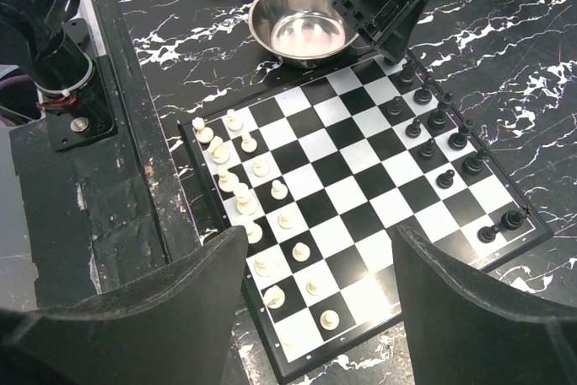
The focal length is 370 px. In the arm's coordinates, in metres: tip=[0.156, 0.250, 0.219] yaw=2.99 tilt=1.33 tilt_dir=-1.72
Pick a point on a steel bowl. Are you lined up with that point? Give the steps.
Steel bowl: at (300, 30)
Spot straight below the gripper: (323, 307)
Error right in the picture ≈ -0.028 m
Error up in the picture ≈ 0.337 m
Picture right, in the arm's axes = (cos(yaw), sin(yaw)) = (cos(2.99), sin(2.99)) = (-0.989, 0.151)
Picture up, in the arm's axes = (-sin(yaw), cos(yaw)) = (-0.151, -0.989)
Move = error right · picture right + error up · picture up = -0.028 · (-0.989, 0.151) + 0.337 · (-0.151, -0.989) = (-0.023, -0.338) m
Goal = tip + move = (0.156, 0.250) + (-0.023, -0.338) = (0.133, -0.088) m
Distance to move = √((-0.023)² + (-0.338)²) = 0.339 m
Lined up (within 0.02 m)? 0.339 ≥ 0.02, so no
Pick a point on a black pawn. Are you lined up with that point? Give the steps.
Black pawn: at (412, 131)
Spot straight below the gripper: (323, 307)
Error right in the picture ≈ 0.095 m
Error up in the picture ≈ 0.175 m
Picture right, in the arm's axes = (cos(yaw), sin(yaw)) = (cos(2.99), sin(2.99)) = (-0.989, 0.151)
Picture up, in the arm's axes = (-sin(yaw), cos(yaw)) = (-0.151, -0.989)
Move = error right · picture right + error up · picture up = 0.095 · (-0.989, 0.151) + 0.175 · (-0.151, -0.989) = (-0.120, -0.159) m
Goal = tip + move = (0.156, 0.250) + (-0.120, -0.159) = (0.036, 0.091) m
Distance to move = √((-0.120)² + (-0.159)²) = 0.199 m
Lined up (within 0.02 m)? 0.199 ≥ 0.02, so no
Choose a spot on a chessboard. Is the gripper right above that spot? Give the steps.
Chessboard: at (347, 156)
Spot straight below the gripper: (323, 307)
Error right in the picture ≈ 0.026 m
Error up in the picture ≈ 0.149 m
Picture right, in the arm's axes = (cos(yaw), sin(yaw)) = (cos(2.99), sin(2.99)) = (-0.989, 0.151)
Picture up, in the arm's axes = (-sin(yaw), cos(yaw)) = (-0.151, -0.989)
Move = error right · picture right + error up · picture up = 0.026 · (-0.989, 0.151) + 0.149 · (-0.151, -0.989) = (-0.048, -0.143) m
Goal = tip + move = (0.156, 0.250) + (-0.048, -0.143) = (0.108, 0.107) m
Distance to move = √((-0.048)² + (-0.143)²) = 0.151 m
Lined up (within 0.02 m)? 0.151 ≥ 0.02, so no
